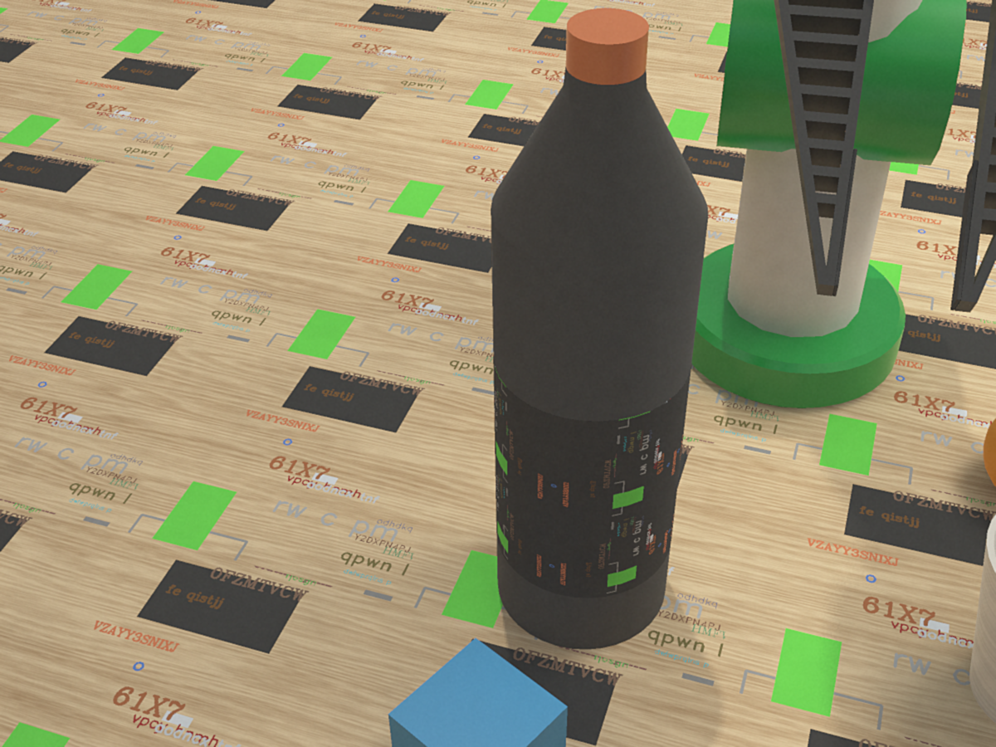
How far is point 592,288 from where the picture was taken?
48.7cm

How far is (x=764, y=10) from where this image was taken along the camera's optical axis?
64.2cm

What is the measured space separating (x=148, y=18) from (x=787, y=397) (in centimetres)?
74.4

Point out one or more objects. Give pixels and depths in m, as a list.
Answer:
- bottle (593, 345): 0.505 m

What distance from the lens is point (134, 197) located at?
0.95 m

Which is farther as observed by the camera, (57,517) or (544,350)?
(57,517)

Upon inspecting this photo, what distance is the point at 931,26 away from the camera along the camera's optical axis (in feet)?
2.06

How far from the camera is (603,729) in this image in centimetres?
59.7

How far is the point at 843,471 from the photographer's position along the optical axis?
2.378 ft

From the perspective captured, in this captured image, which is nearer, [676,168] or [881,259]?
[676,168]

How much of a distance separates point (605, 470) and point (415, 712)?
13.2 cm

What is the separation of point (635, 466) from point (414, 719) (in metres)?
0.14

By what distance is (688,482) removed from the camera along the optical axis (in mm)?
719

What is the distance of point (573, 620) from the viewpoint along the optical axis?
0.62 m

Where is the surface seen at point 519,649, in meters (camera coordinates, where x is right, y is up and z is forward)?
(0.011, -0.138, 0.633)

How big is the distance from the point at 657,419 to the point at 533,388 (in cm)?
5.6

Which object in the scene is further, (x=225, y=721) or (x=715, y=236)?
(x=715, y=236)

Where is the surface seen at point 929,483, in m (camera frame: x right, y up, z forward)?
(0.244, -0.062, 0.717)
